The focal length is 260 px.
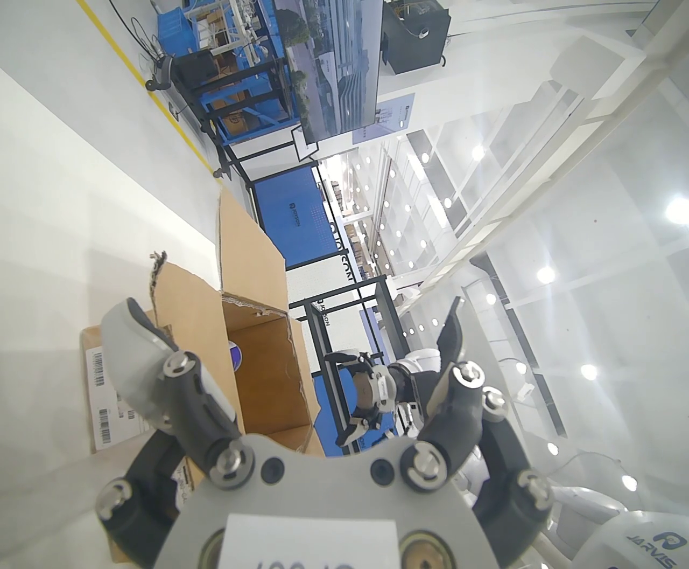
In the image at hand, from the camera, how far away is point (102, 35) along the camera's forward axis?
4.269 ft

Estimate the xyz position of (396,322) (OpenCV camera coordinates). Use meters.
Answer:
(0.269, 0.135, 1.035)

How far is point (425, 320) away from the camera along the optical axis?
604.6cm

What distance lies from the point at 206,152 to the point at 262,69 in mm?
955

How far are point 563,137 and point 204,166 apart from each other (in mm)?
5000

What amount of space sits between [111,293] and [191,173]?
2.215 metres

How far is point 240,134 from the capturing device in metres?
2.910

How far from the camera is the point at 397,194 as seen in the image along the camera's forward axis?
5.630 meters

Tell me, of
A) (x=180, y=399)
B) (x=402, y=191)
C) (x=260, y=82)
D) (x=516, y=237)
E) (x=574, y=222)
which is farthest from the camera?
(x=402, y=191)

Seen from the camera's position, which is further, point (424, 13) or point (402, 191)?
point (402, 191)

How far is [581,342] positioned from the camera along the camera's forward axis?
393.6cm

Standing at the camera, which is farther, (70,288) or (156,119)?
(156,119)

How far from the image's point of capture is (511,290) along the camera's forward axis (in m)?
4.828

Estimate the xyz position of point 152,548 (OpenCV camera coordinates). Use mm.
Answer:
(-44, 64, 57)

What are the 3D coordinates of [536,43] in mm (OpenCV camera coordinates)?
(2620, -3100, 2899)

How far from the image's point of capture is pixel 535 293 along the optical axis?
4.469 metres

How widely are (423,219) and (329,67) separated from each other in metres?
4.062

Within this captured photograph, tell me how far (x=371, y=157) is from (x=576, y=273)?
13.162 feet

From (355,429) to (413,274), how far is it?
583.1cm

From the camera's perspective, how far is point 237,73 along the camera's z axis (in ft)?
6.748

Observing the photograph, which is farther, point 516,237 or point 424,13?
point 516,237

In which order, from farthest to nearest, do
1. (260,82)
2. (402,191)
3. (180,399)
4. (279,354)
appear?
(402,191)
(260,82)
(279,354)
(180,399)

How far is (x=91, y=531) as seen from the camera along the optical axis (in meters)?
0.188
